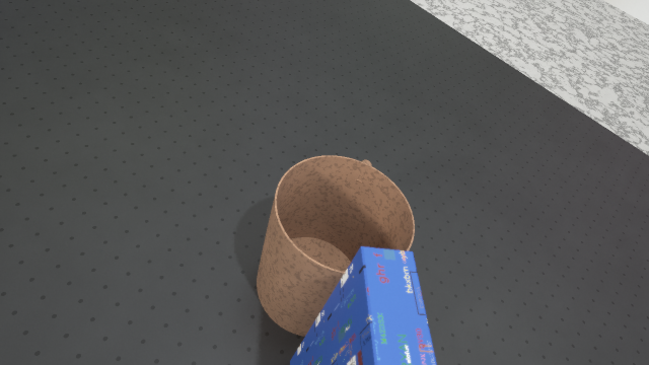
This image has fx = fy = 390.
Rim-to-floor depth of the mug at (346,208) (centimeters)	10.4 centimeters
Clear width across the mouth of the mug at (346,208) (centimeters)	9.0 centimeters
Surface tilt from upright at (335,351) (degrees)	0°
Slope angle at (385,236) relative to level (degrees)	89°
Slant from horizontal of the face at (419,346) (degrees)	0°
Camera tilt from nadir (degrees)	43°
